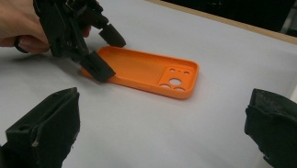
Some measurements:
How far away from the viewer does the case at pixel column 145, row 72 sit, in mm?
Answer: 283 millimetres
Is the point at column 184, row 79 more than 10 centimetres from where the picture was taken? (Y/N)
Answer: Y
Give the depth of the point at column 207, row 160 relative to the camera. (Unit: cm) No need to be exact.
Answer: 18 centimetres
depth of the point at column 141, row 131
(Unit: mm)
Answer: 200 millimetres
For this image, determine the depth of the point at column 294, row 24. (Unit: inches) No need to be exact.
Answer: 57 inches
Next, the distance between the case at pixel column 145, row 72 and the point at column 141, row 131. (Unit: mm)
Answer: 105 millimetres
